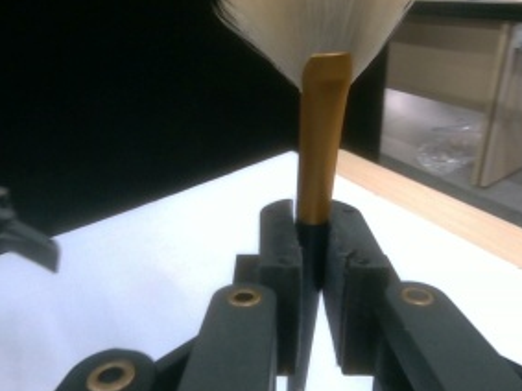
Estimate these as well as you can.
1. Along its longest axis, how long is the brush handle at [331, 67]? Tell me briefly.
3.8 centimeters.
